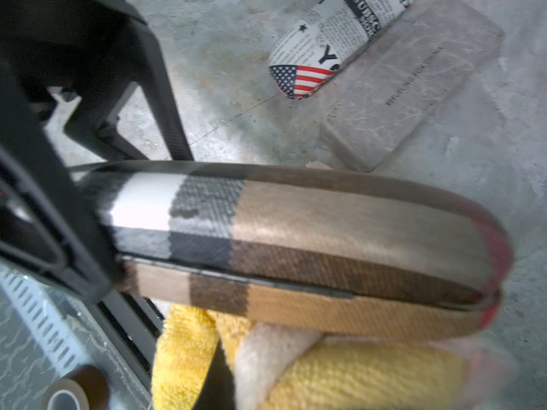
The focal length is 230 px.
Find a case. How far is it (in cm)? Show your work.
Location: (304, 242)
Opposite edges: (104, 226), (507, 271)
Size in pixels = sqrt((507 - 104)^2 + (271 - 226)^2) = 406 px
Physical size ≈ 10.4 cm
Depth = focal length * physical size / size in pixels = 230 * 10.4 / 406 = 5.9 cm
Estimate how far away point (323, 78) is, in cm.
23.4
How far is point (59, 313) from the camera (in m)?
0.27
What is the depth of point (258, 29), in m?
0.28
